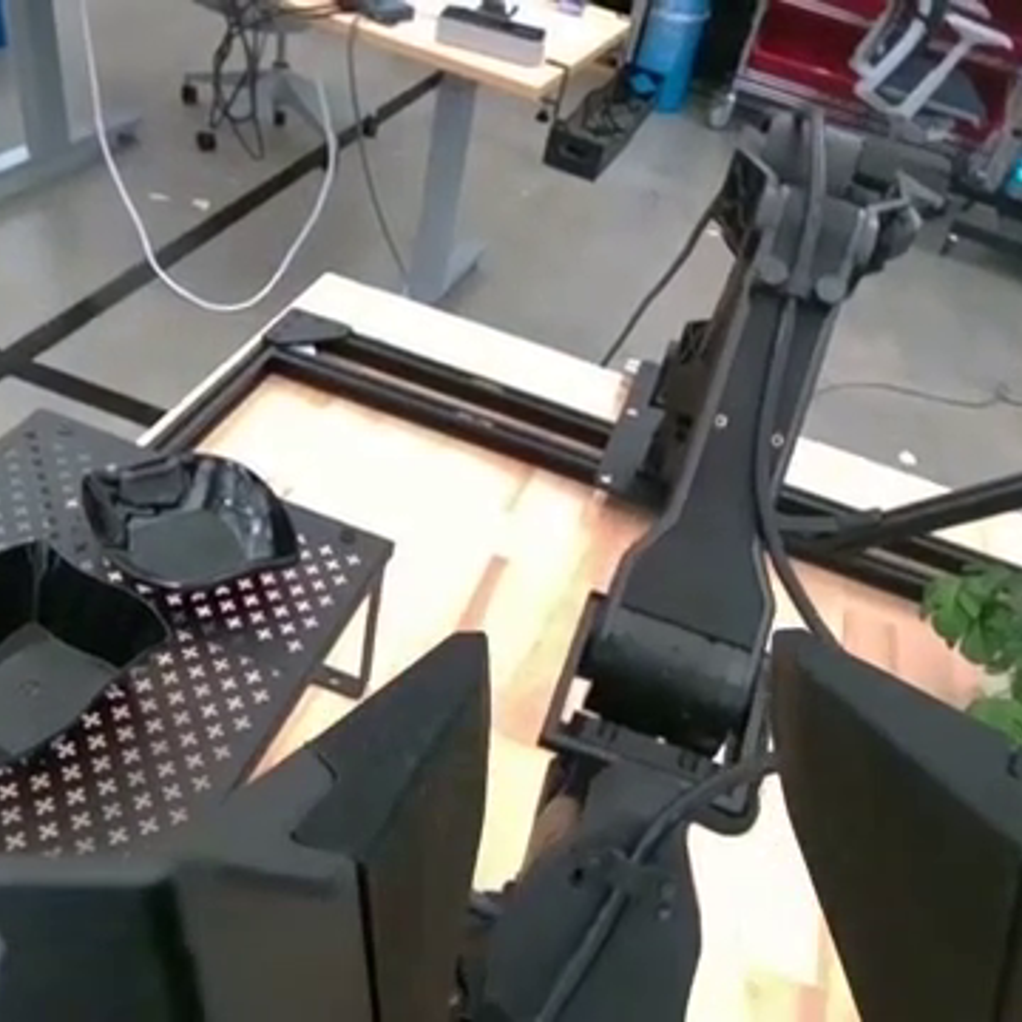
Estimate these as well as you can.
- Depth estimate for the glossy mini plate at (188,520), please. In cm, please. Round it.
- The range from the camera to the glossy mini plate at (188,520) is 45 cm.
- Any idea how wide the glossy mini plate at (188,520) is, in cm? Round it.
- From the image, the width of the glossy mini plate at (188,520) is estimated at 8 cm.
